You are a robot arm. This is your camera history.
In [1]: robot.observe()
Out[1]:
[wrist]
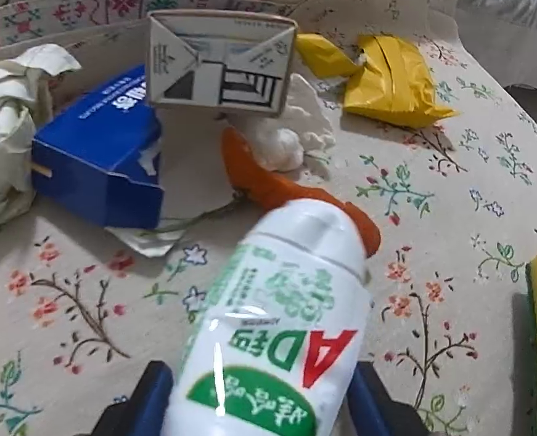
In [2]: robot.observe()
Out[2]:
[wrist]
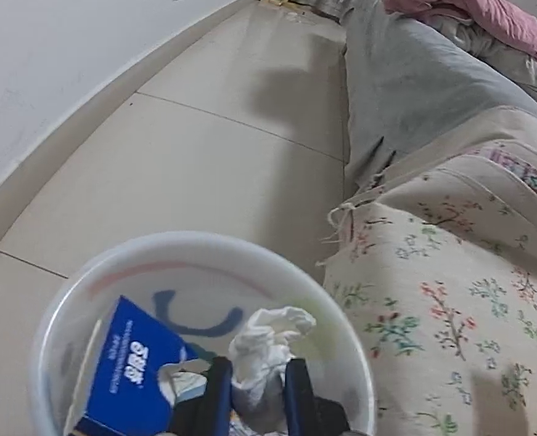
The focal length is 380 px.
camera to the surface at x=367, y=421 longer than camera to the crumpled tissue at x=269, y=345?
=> Yep
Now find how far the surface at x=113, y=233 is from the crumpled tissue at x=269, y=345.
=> 21.2 inches
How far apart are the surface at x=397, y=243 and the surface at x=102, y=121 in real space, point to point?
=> 28.9 inches
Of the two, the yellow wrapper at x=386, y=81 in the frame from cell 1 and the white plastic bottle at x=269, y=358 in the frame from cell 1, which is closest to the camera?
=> The white plastic bottle
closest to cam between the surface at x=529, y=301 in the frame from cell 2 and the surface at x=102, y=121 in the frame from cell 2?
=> The surface at x=529, y=301 in the frame from cell 2
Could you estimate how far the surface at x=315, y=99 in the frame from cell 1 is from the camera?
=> 6.6 inches
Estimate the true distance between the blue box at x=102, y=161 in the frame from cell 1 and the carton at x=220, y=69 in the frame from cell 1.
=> 2.0 inches
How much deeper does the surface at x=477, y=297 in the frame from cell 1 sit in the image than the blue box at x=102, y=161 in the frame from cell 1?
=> 1.2 inches
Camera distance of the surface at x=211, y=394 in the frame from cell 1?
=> 3.6 inches
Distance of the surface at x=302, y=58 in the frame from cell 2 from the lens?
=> 60.7 inches
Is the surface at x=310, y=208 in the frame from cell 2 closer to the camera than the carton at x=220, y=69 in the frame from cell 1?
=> Nope
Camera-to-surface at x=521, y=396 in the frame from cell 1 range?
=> 5.1 inches
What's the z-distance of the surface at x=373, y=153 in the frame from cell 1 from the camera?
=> 7.7 inches
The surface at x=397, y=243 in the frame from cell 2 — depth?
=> 10.8 inches
